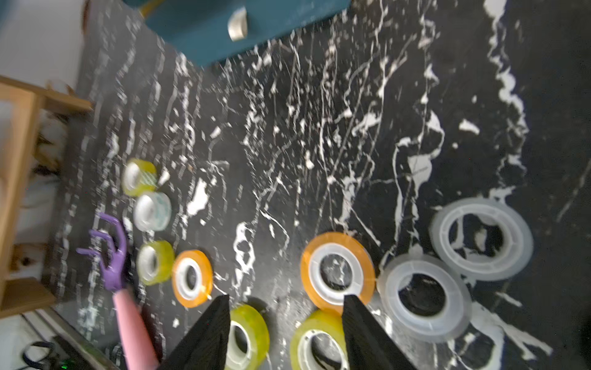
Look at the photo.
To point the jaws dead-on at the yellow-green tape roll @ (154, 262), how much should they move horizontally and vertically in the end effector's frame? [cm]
Aligning the claw with the yellow-green tape roll @ (154, 262) in the gripper's frame takes 16cm to the left and 10cm down.

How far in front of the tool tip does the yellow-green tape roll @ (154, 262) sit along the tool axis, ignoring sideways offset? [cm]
In the gripper's forward direction, the gap from the tips to the yellow-green tape roll @ (154, 262) measures 12cm.

